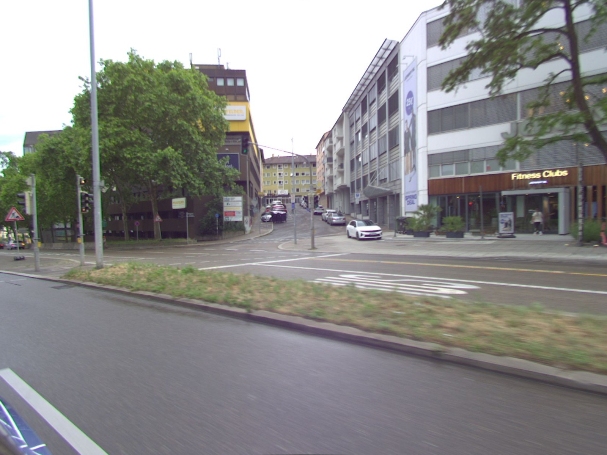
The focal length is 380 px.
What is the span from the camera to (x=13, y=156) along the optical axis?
69.8m

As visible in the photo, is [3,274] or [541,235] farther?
[541,235]

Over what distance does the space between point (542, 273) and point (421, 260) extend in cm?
525

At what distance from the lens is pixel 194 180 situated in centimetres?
3677

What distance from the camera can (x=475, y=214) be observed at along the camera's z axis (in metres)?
27.8

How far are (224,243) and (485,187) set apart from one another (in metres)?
24.3

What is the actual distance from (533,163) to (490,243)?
8155mm

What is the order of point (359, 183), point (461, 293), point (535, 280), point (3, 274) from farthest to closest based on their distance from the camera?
point (359, 183) → point (3, 274) → point (535, 280) → point (461, 293)

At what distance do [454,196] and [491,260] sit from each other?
1475 cm

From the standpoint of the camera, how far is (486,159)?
2654cm

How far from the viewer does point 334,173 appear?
69.1m

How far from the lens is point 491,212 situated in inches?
1244

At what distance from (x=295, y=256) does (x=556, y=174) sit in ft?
57.2

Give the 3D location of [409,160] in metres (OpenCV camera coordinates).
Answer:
(9.13, -5.58, 32.27)

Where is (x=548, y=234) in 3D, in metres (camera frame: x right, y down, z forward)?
(15.20, 0.40, 23.30)

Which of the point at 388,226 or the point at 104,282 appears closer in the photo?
the point at 104,282

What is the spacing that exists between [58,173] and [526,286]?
4512cm

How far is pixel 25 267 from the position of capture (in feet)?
57.9

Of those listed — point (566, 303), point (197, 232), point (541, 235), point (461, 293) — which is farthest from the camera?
point (197, 232)

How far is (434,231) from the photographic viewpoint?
26.9 metres

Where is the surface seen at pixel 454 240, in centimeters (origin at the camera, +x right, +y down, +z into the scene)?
(915, 78, 2286)

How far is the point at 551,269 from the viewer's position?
11.6 m

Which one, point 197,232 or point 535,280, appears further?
point 197,232
